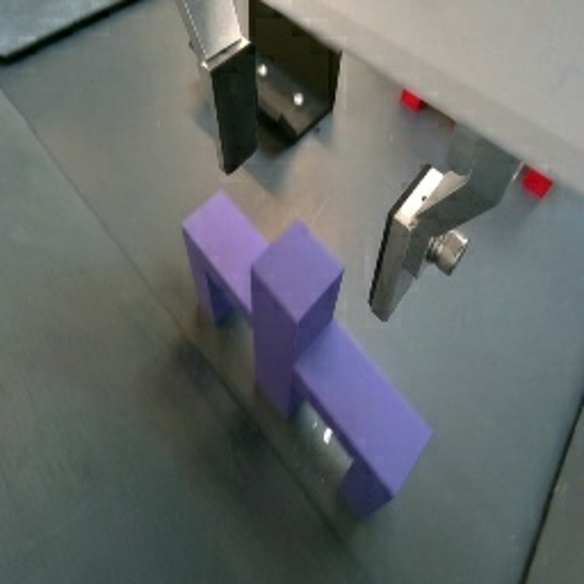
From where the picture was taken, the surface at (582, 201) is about 33 cm away.
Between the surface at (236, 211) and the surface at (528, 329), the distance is 23 cm.
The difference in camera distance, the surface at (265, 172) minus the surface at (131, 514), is 14 cm.
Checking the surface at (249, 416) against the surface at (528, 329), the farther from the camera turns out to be the surface at (528, 329).
